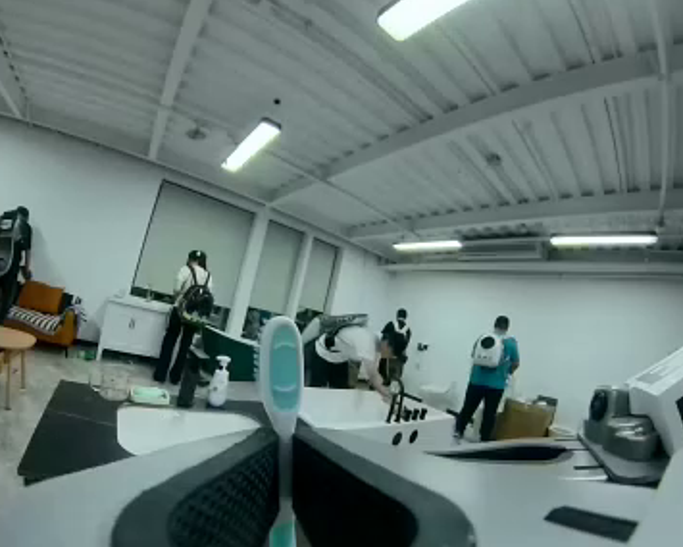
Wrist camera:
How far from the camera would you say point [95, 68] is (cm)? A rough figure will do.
About 181 cm.

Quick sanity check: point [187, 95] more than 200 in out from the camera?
No.

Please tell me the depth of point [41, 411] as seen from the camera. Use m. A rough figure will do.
About 1.23 m.

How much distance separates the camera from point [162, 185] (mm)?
About 3664 mm.

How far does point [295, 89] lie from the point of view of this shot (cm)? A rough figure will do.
About 223 cm.

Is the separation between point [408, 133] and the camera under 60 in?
No.

